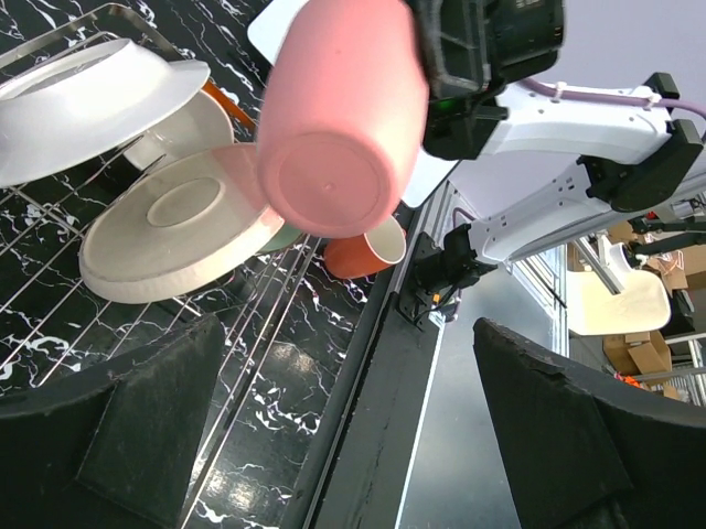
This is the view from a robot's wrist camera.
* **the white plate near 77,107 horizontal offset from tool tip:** Left by 7.6 in.
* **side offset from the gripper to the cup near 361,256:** Right by 0.3 in.
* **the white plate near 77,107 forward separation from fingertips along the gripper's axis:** 7.7 in.
